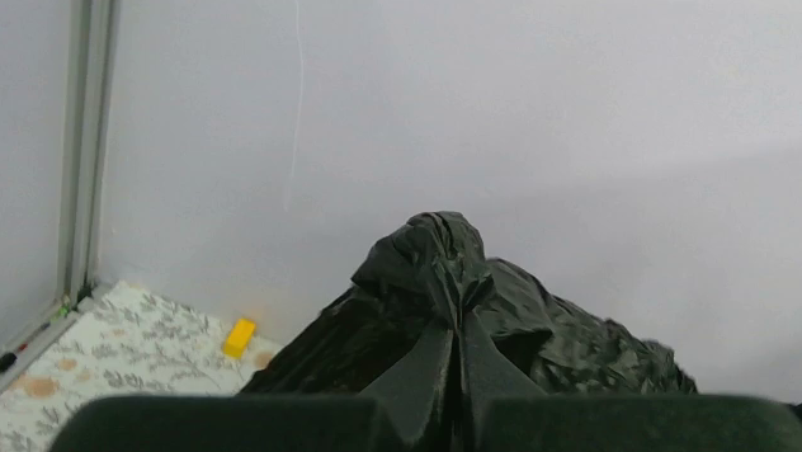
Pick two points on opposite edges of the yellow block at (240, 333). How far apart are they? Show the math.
Actual size ≈ 5.5 cm
Endpoints: (228, 356), (248, 320)
Size in the image = sqrt((248 - 228)^2 + (356 - 320)^2) = 41 px
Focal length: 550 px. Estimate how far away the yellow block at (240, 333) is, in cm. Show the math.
Distance = focal length * actual size / size in the image = 550 * 5.5 / 41 = 73.8 cm
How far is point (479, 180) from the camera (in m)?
0.639
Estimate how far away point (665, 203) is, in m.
0.639
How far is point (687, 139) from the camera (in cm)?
59.6
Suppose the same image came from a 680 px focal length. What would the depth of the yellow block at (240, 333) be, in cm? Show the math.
Distance = focal length * actual size / size in the image = 680 * 5.5 / 41 = 91.2 cm
